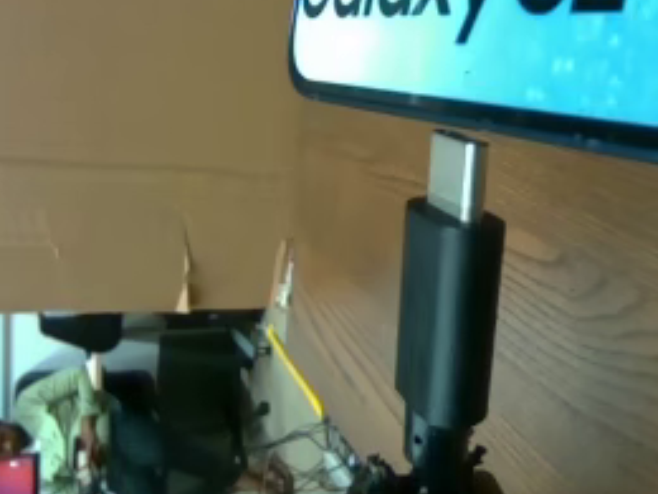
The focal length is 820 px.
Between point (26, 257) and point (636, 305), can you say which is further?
point (26, 257)

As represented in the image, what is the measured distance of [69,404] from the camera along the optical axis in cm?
361.3

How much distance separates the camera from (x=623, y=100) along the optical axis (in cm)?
6.3

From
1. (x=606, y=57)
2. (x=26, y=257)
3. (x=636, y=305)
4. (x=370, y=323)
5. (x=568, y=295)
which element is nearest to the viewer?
(x=606, y=57)

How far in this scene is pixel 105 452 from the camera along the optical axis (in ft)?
10.30

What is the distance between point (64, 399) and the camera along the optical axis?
11.995 feet

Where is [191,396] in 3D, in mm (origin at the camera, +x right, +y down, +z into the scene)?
(-561, 623, 3599)

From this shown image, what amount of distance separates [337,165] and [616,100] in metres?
0.73

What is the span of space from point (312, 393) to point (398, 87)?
78.4cm

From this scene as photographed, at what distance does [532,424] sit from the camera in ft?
1.60

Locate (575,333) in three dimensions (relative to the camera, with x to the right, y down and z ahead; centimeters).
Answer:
(13.8, 4.8, 44.8)

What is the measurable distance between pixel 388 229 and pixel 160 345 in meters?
3.04

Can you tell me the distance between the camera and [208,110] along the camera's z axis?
846 millimetres

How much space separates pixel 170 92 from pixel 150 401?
2.98 metres

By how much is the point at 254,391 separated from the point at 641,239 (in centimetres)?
331.8

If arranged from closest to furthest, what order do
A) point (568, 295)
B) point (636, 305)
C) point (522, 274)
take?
1. point (636, 305)
2. point (568, 295)
3. point (522, 274)

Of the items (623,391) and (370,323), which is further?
(370,323)

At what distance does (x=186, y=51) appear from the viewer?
82.1 cm

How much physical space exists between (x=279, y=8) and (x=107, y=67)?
0.18 metres

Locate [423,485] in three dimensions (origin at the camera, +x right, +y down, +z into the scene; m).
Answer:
(0.010, 0.024, 0.083)

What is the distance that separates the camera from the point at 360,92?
9.5cm

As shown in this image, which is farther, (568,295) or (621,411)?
(568,295)

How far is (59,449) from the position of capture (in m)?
3.27
